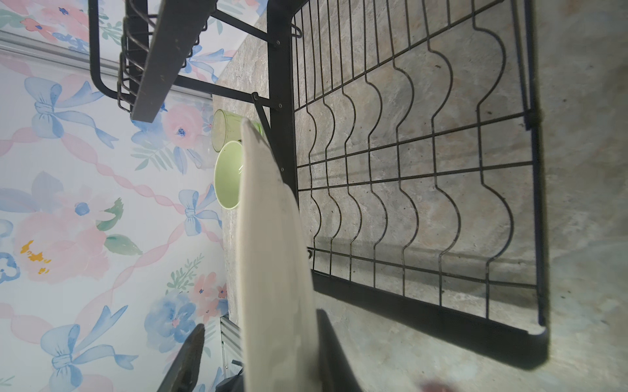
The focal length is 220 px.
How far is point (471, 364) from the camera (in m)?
0.218
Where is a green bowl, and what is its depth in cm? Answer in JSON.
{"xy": [227, 170], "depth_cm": 42.1}
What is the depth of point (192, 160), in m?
0.740
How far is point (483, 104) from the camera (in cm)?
19.5
